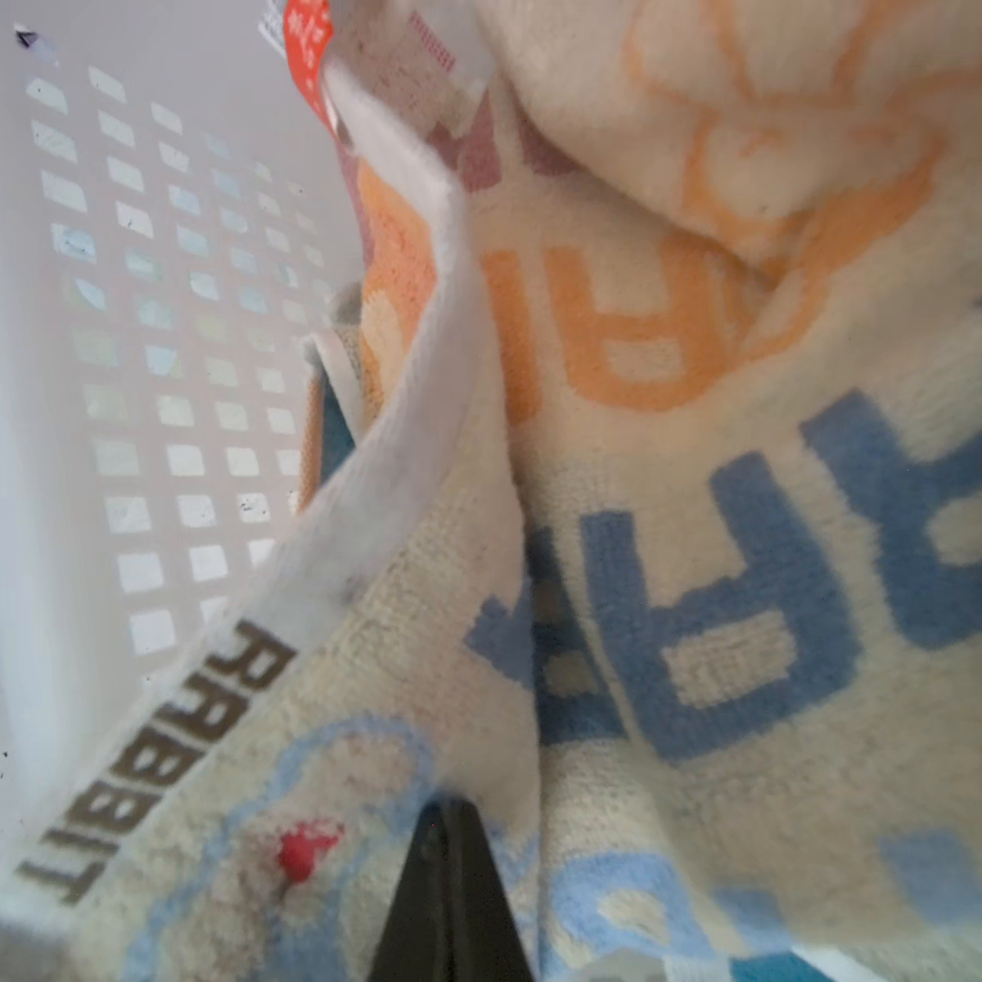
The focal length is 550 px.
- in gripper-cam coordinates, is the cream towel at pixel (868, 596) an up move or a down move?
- Up
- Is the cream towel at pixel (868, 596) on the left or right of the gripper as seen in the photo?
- Right
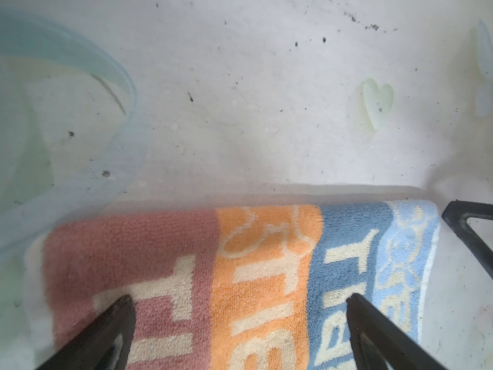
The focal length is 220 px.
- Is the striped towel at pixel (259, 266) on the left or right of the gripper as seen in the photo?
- Right
